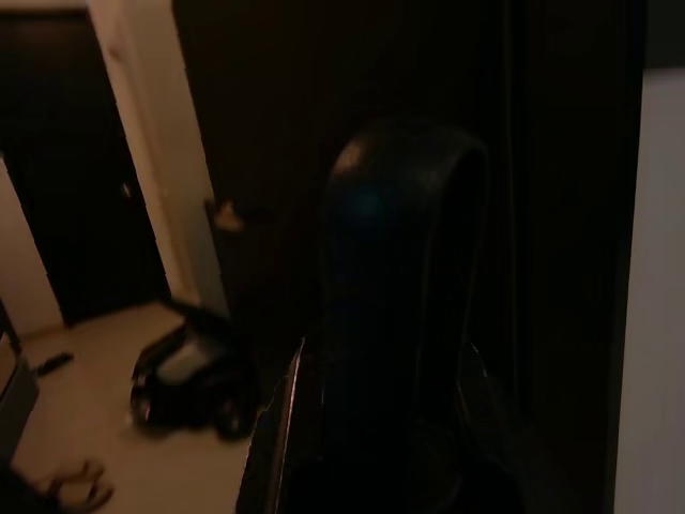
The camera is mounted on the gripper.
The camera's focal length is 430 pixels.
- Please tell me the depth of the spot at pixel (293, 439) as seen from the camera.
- Roughly 68 millimeters
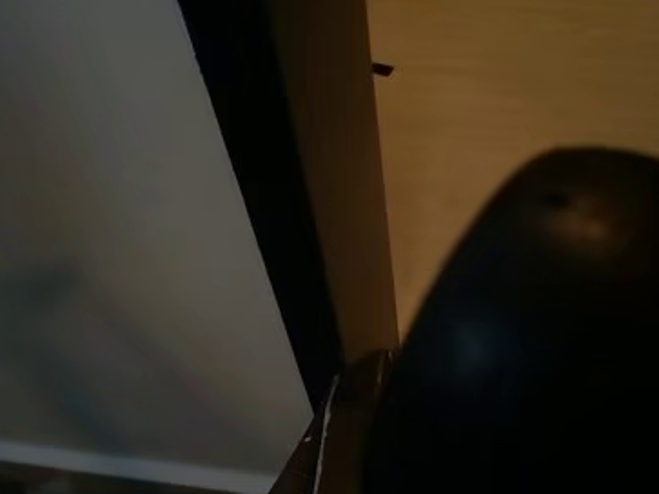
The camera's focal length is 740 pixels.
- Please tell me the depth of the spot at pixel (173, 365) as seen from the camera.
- Roughly 488 millimeters
